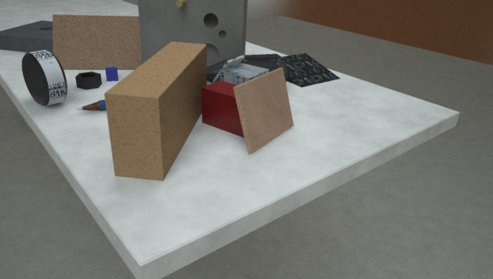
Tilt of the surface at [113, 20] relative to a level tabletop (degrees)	57
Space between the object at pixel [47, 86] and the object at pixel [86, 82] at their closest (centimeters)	5
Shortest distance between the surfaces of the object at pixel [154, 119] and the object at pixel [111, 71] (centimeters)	15
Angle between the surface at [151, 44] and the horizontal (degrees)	90
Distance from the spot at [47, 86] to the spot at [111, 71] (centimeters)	17
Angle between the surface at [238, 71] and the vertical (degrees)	90
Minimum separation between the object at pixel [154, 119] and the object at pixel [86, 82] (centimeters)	15
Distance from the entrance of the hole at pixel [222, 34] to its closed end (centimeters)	1
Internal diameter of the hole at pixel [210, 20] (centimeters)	3
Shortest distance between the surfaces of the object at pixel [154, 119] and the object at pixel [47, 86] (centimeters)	15
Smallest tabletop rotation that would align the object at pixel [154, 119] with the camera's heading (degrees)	5
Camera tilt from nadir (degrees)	63
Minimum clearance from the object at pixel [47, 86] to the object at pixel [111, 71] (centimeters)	11
